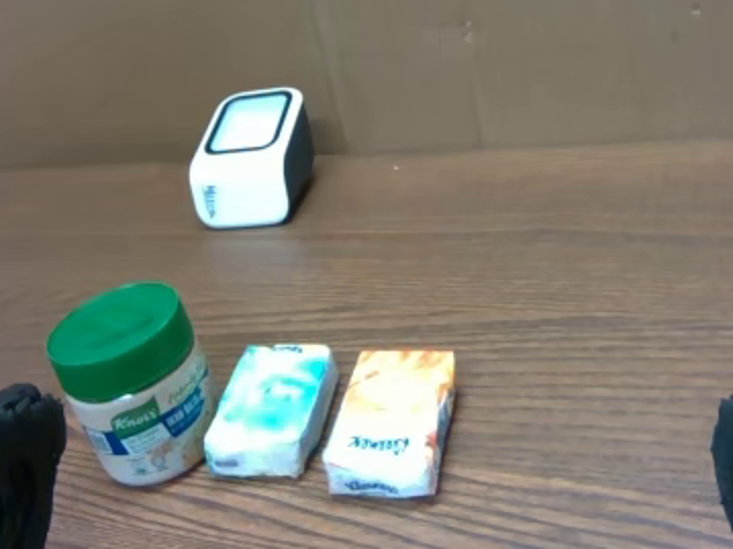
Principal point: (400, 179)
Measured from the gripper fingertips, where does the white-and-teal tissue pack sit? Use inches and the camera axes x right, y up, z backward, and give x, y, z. (-2.6, -3.6, -9.0)
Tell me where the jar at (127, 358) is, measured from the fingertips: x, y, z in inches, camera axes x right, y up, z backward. (-5.0, -1.9, -8.3)
